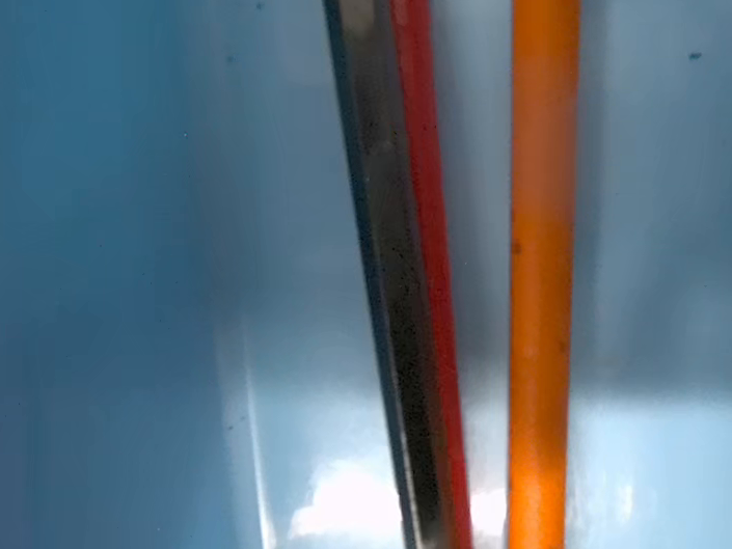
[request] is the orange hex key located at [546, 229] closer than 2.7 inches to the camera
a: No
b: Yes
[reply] a
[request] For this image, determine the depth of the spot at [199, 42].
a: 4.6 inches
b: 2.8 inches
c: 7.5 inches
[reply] a
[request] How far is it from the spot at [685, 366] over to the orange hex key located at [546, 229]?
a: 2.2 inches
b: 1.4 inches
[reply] b
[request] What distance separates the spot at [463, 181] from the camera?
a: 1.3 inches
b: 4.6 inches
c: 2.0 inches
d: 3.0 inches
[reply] b
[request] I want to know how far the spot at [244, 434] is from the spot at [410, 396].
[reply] 1.3 inches
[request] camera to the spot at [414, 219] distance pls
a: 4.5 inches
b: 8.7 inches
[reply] a
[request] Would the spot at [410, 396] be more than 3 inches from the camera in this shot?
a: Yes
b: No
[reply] a
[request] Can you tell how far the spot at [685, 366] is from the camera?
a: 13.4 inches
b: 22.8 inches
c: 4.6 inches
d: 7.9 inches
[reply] c
